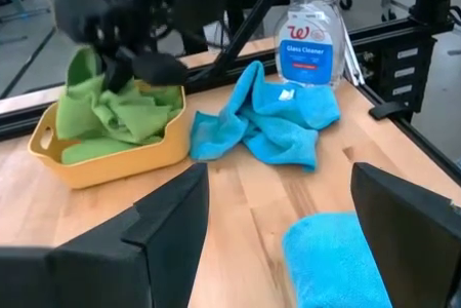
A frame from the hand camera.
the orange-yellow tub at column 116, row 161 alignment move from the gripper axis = 18 cm left, 13 cm down
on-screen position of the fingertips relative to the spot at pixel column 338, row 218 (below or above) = above
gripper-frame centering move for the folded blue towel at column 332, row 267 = 6 cm right, 15 cm down
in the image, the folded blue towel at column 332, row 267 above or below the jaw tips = below
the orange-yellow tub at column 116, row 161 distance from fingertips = 37 cm
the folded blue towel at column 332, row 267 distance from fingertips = 20 cm
